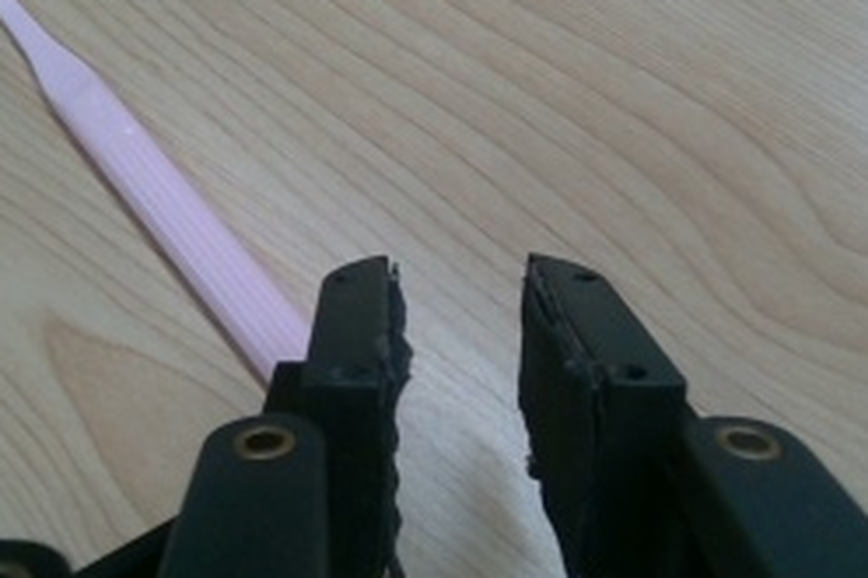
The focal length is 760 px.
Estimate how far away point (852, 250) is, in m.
0.153
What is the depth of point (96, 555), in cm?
12.7
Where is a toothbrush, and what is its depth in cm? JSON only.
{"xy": [264, 324], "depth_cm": 14.8}
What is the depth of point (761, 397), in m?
0.139
